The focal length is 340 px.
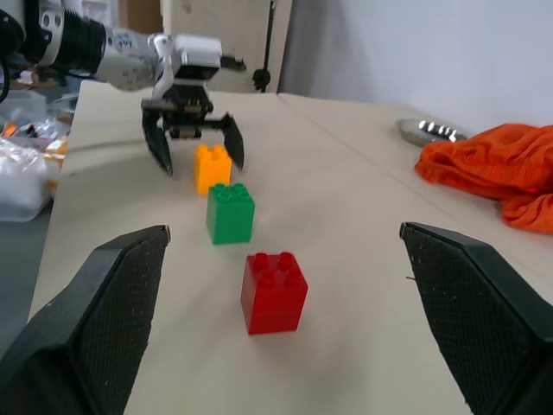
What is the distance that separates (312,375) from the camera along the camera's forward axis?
0.189m

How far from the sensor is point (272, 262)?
212 mm

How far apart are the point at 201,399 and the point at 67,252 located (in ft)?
0.503

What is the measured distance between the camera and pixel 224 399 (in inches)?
6.69

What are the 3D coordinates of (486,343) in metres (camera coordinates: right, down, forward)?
(0.042, 0.027, 0.065)

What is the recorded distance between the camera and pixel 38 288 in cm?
21.5

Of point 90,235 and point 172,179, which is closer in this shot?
point 90,235

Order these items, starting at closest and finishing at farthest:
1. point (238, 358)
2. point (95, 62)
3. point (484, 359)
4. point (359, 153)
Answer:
point (484, 359) < point (238, 358) < point (95, 62) < point (359, 153)

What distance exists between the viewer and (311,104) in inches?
30.44

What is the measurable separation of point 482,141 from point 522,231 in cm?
13.9

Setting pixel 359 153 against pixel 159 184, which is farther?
pixel 359 153

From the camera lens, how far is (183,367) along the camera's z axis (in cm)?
18.2

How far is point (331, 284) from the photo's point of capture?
0.257 meters

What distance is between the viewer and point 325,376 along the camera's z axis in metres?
0.190

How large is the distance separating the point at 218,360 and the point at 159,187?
20.5 centimetres

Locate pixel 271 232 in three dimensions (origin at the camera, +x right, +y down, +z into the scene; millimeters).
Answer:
(1, 24, 308)

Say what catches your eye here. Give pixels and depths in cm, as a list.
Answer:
- red cube (274, 290): 19.2 cm

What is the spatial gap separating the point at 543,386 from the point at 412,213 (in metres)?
0.346
